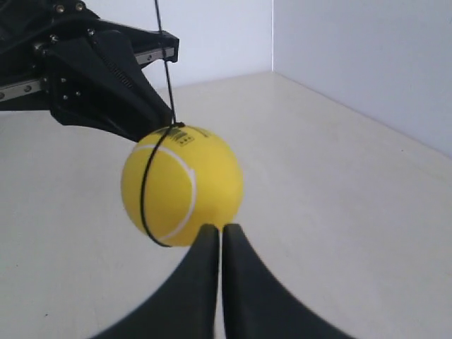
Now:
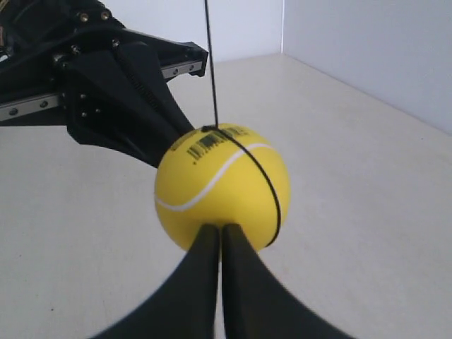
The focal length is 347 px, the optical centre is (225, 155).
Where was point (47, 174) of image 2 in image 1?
[44, 189]
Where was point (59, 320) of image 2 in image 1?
[54, 327]
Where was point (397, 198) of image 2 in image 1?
[378, 207]
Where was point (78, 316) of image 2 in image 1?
[72, 323]
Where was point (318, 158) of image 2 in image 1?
[304, 171]
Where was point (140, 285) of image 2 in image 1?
[131, 293]
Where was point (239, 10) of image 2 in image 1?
[230, 32]
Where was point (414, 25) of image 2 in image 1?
[394, 45]
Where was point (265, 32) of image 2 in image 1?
[257, 51]
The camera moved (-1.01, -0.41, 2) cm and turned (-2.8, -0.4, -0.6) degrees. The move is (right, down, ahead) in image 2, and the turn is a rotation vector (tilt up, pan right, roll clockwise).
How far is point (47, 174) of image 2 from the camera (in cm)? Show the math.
Same point in image 1: (44, 189)
Lens distortion: small
With the camera's turn undone = (44, 189) rotated by (2.8, 0.4, 0.6) degrees = (47, 170)
Disparity in y = 170 - 174 = -4 px, too small to triangulate
Estimated depth ≈ 46.4 cm
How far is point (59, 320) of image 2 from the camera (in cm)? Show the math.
Same point in image 1: (54, 327)
Lens distortion: small
With the camera's turn undone = (54, 327) rotated by (2.8, 0.4, 0.6) degrees = (59, 304)
Disparity in y = 304 - 320 = -16 px
Pixels from centre = 304 - 155 = 149 px
Depth = (focal length × move down - pixels from centre × move ahead) / disparity = (347 × (-0.41) - 149 × 2) / (-16) = (-142.27 - 298) / (-16) = -440.27 / (-16) = 27.5 cm
